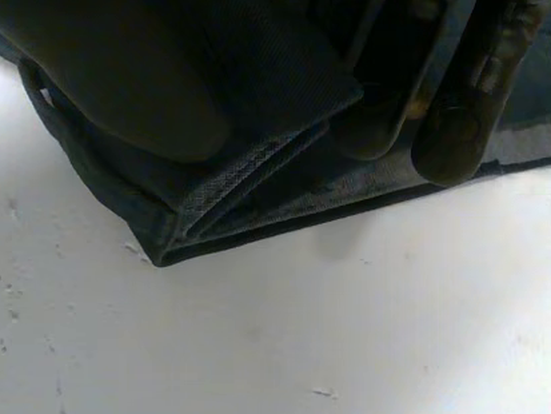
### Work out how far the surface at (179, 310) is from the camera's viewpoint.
It's 14 cm away.

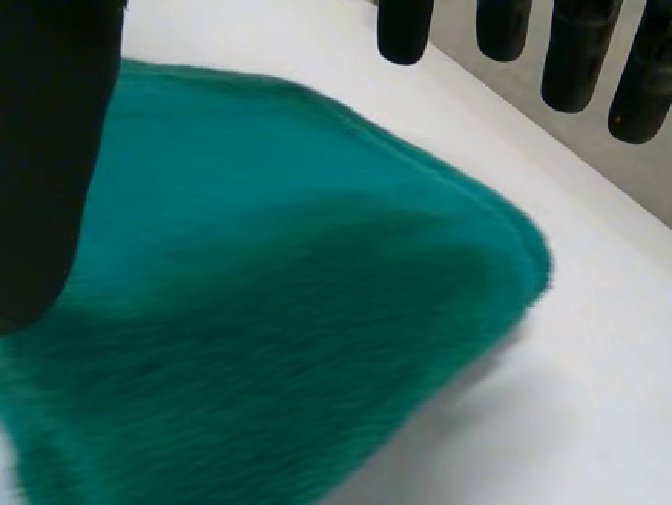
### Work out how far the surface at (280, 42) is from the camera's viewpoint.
It's 52 cm away.

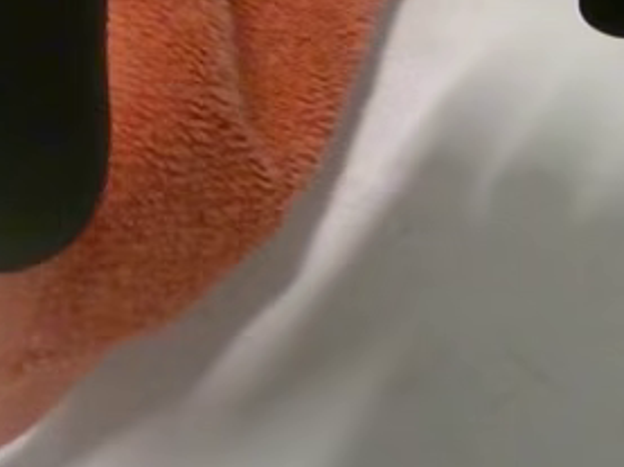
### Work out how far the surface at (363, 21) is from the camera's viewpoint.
It's 26 cm away.

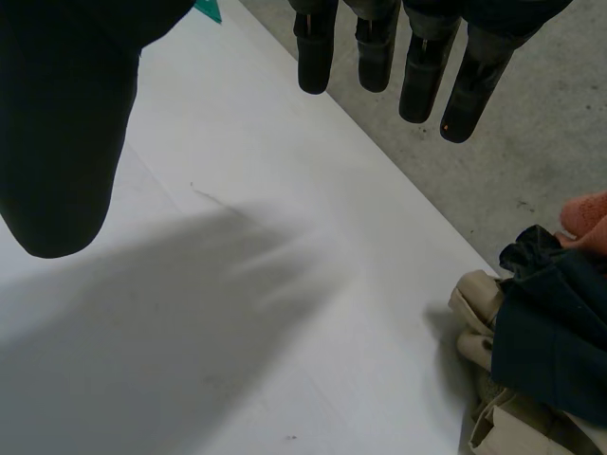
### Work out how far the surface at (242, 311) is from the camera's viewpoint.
It's 20 cm away.

